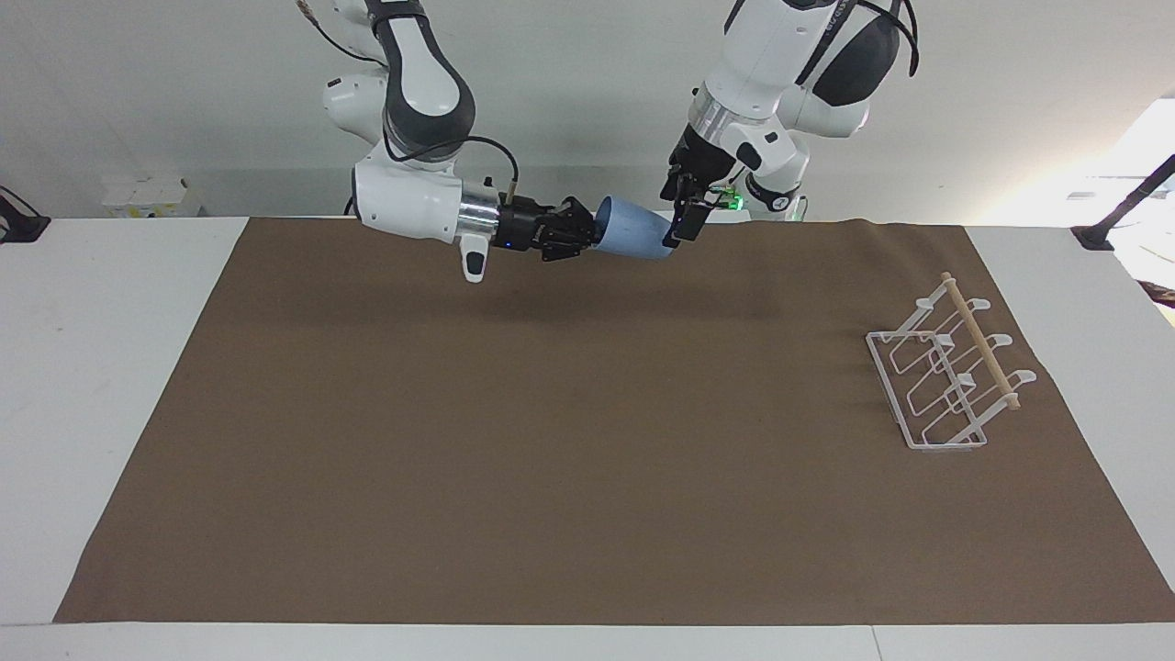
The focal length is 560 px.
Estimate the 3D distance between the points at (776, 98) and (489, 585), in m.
0.730
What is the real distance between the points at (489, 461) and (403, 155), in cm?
48.7
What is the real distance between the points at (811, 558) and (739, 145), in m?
0.606
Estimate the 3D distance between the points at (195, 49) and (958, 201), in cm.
248.9
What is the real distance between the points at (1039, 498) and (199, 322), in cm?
148.6
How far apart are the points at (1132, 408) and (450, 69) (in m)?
1.256
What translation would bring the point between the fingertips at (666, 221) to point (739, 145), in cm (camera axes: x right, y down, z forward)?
5.5, -4.9, -18.1
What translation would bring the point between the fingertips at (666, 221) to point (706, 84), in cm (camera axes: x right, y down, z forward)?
1.7, -11.3, -18.9
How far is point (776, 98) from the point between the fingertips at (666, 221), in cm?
24.1
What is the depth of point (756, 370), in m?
1.027
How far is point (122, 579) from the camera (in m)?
0.799
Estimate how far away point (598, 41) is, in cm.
155.2
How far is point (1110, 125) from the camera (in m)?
1.827
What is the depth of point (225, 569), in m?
0.813
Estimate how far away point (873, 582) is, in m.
0.817
